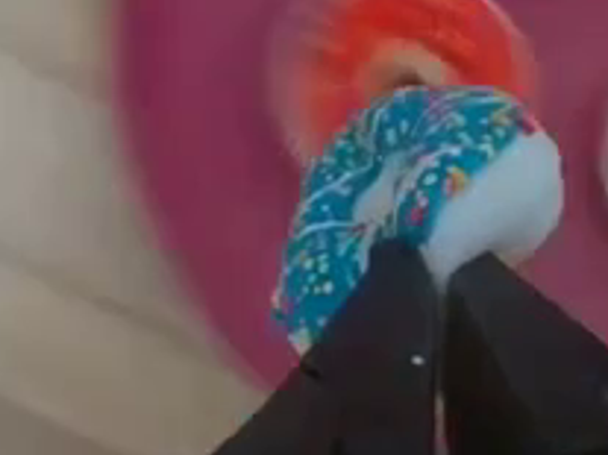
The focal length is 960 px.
please estimate depth for the red-iced donut at (392, 36)
A) 33.9 centimeters B) 18.6 centimeters

B)

Is the camera more than 5 centimeters away from the small blue-sprinkled donut at (415, 192)?
A) No B) Yes

B)

How far is it from the red-iced donut at (392, 36) over to the small blue-sprinkled donut at (415, 192)?
A) 8.2 centimeters B) 3.9 centimeters

A)

